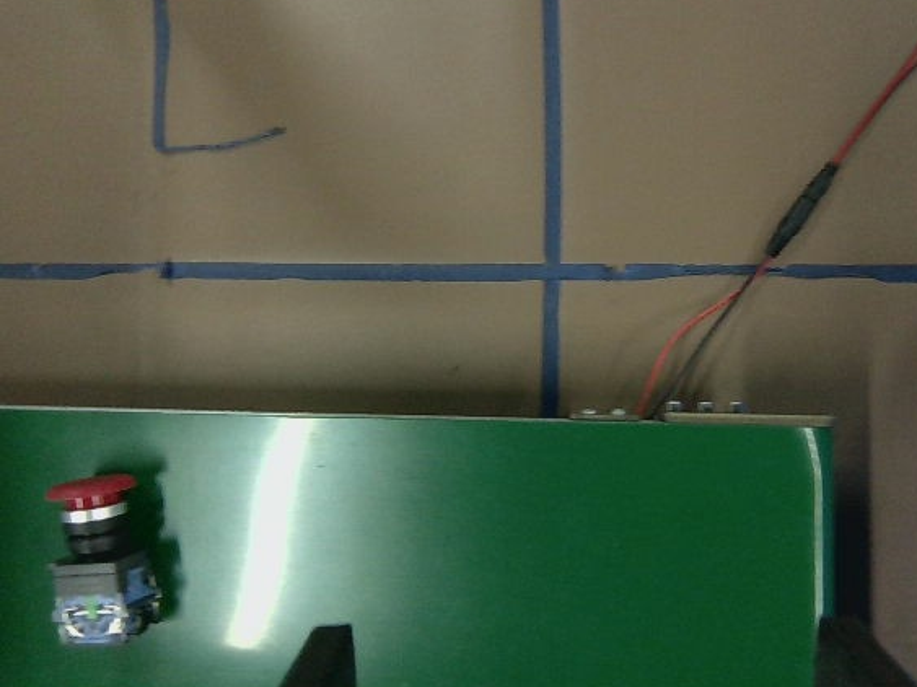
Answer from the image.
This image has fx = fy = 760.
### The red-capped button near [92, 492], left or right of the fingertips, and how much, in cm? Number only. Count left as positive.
22.4

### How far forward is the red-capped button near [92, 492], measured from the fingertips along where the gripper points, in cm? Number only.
20.6

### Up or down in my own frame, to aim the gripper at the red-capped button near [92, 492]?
down

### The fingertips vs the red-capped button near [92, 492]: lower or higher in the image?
lower

